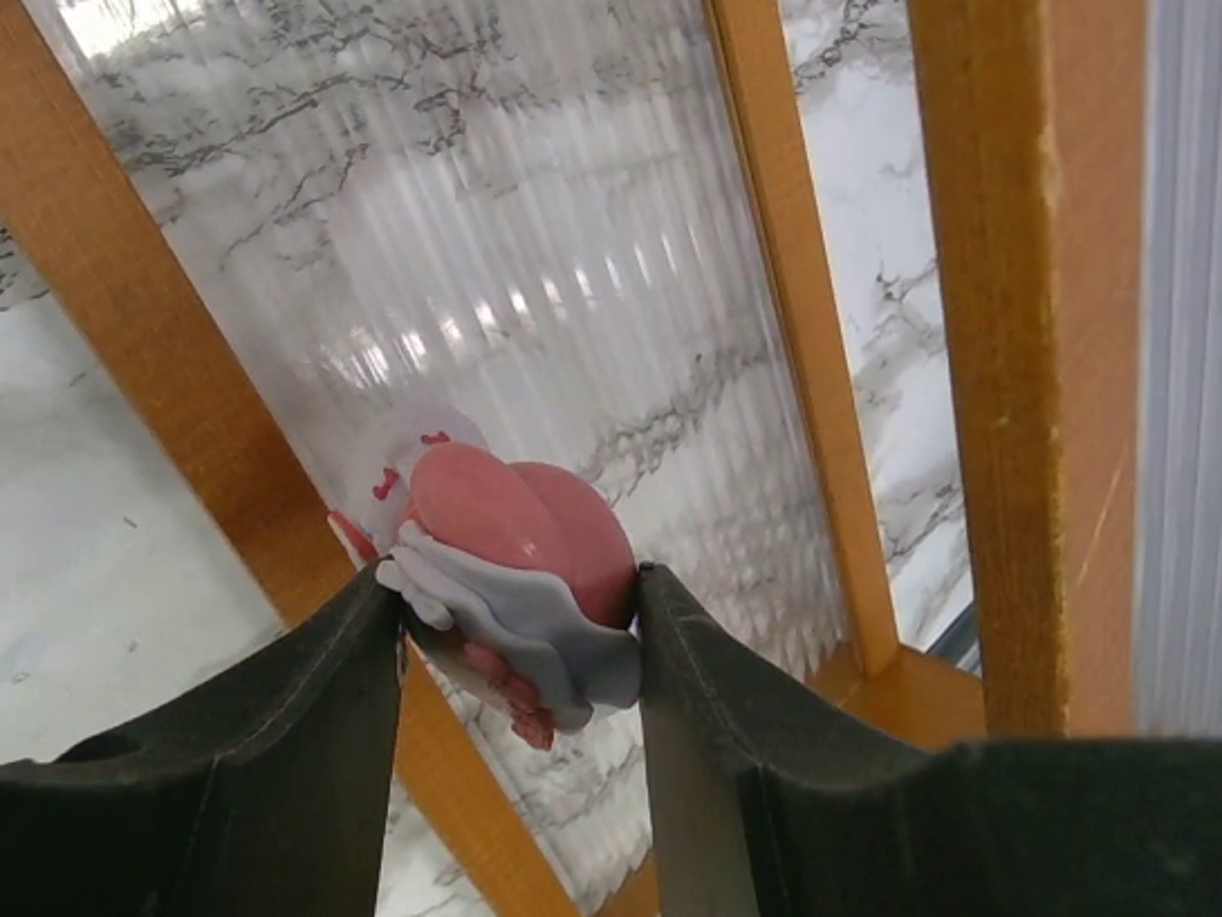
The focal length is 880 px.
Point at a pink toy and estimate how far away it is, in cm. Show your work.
Pixel: (512, 559)
Opposite edges: (421, 647), (584, 484)
Size in the image = √((584 − 421)² + (647 − 484)²) = 231 px
Actual size ≈ 3.5 cm
Depth = focal length × actual size / size in the image = 880 × 3.5 / 231 = 13.3 cm
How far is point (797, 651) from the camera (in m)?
0.35
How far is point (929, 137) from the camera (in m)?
0.06
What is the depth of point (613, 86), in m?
0.23
